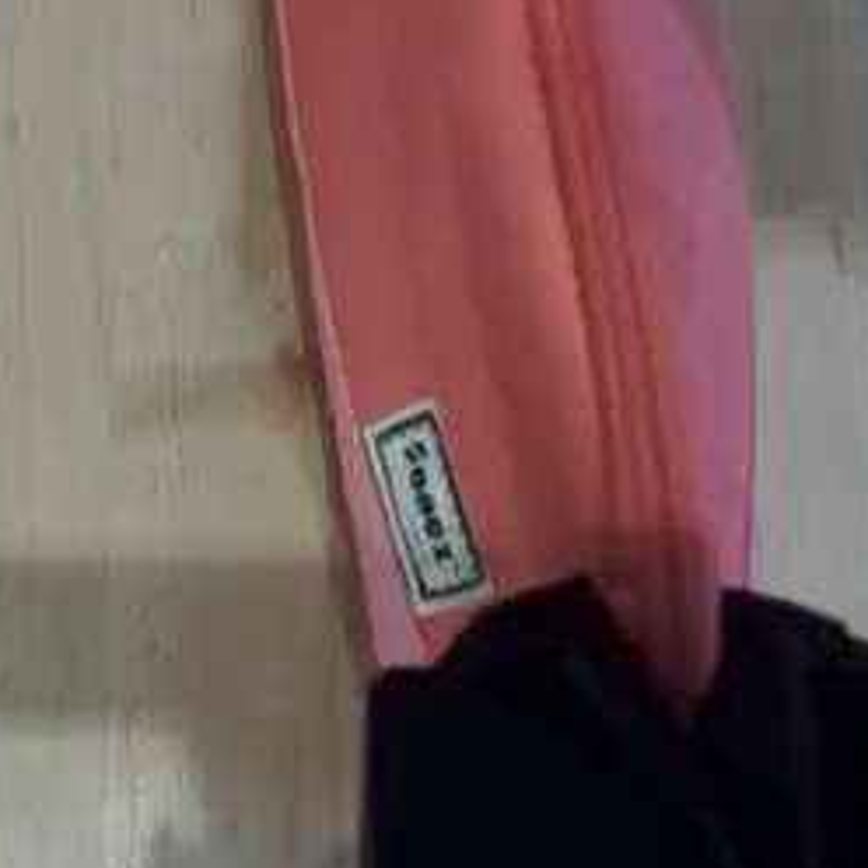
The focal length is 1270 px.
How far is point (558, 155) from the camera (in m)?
0.189
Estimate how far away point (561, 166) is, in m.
0.189
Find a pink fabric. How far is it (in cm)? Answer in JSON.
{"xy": [502, 57], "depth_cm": 19.1}
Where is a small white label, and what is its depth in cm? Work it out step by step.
Pixel: (439, 554)
Endpoints: (398, 413), (455, 605)
Span in pixels = sqrt((455 - 398)^2 + (605 - 413)^2) = 200 px
Real span: about 3.3 cm
Depth = focal length * real span / span in pixels = 1270 * 3.3 / 200 = 21.0 cm
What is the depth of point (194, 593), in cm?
26.4
